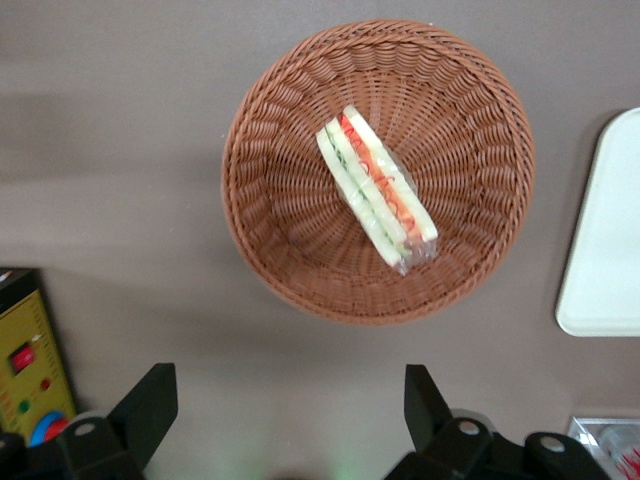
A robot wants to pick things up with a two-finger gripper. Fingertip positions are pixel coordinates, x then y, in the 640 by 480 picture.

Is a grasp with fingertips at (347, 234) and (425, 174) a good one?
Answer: Yes

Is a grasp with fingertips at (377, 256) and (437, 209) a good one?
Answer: Yes

